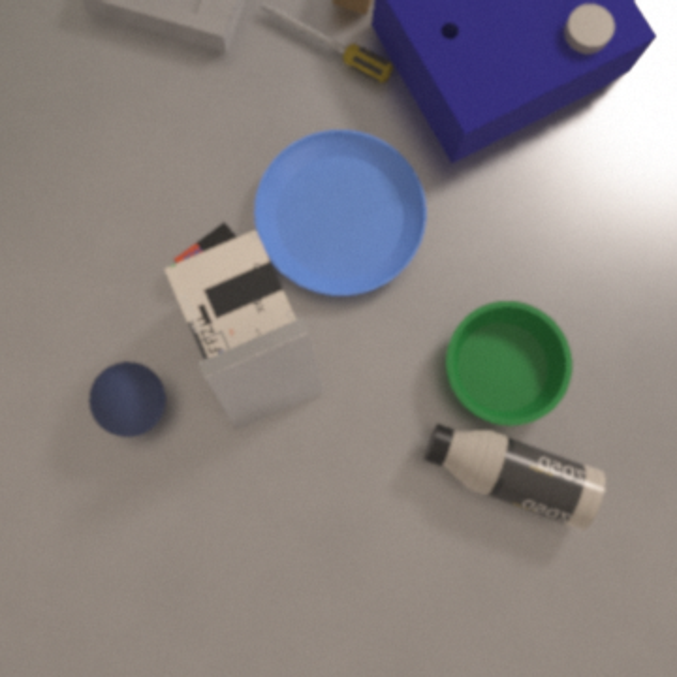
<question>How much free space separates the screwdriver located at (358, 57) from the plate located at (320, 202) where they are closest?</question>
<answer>2 inches</answer>
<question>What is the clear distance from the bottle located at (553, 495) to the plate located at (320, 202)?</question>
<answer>5 inches</answer>
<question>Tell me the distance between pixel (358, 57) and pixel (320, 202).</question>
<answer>5 inches</answer>
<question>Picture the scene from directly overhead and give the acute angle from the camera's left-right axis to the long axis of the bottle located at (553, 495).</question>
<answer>20 deg</answer>
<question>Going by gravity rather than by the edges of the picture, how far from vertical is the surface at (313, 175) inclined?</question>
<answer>90 deg</answer>
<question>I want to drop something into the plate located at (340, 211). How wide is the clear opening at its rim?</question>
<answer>5 inches</answer>
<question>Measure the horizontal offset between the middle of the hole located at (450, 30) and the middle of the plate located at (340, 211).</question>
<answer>6 inches</answer>
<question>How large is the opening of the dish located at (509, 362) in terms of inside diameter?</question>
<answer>3 inches</answer>
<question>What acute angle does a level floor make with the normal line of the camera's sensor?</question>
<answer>80 deg</answer>
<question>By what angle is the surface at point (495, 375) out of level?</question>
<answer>0 deg</answer>
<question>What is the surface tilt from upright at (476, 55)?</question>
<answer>90 deg</answer>
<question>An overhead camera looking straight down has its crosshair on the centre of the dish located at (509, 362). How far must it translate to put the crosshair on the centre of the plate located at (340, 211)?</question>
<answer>7 inches</answer>
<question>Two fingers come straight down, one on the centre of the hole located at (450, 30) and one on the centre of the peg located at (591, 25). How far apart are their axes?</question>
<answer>4 inches</answer>
